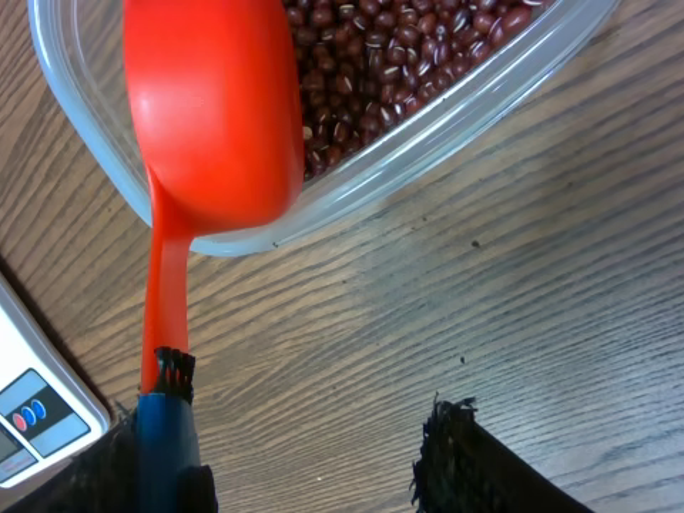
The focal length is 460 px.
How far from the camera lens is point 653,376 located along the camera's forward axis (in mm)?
188

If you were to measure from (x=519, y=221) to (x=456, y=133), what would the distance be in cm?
8.3

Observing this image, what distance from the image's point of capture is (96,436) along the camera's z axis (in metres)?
0.284

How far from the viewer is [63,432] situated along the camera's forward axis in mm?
291

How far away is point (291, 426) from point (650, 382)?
167 mm

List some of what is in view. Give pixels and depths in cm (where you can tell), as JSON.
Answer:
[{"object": "orange scoop", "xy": [214, 116], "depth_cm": 10.5}, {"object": "clear tub", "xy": [429, 136]}]

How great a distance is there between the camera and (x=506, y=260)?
19.1 cm

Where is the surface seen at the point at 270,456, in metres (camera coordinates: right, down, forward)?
(-0.042, 0.115, 0.263)

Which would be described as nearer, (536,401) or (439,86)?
(439,86)

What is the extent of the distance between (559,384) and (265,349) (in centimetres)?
13.7

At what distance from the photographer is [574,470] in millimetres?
210

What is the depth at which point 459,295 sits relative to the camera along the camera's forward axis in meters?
0.201

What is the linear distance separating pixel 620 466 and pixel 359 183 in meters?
0.176

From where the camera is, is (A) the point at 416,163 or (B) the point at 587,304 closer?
(A) the point at 416,163

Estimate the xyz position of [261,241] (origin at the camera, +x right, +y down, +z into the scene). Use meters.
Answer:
(-0.026, -0.005, 0.145)

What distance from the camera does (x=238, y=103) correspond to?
105mm

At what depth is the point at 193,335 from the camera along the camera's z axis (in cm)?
25.2

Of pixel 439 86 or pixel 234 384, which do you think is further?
pixel 234 384
